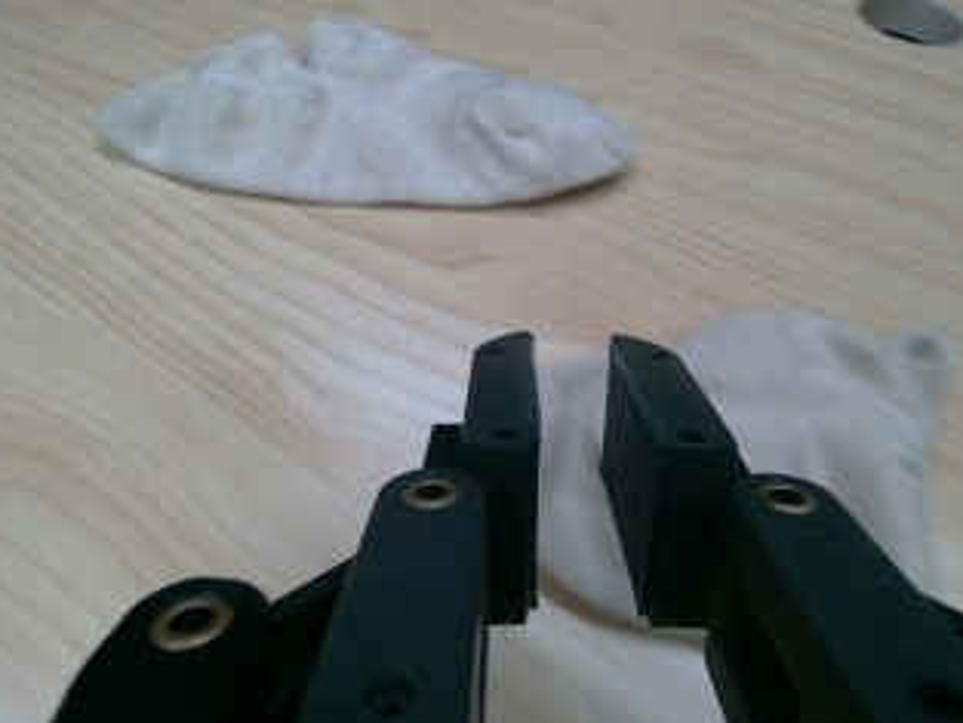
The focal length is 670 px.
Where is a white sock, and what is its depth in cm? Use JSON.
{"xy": [364, 124], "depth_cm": 23.3}
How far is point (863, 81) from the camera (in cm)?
27.6
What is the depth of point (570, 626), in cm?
13.8
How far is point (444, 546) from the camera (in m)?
0.060
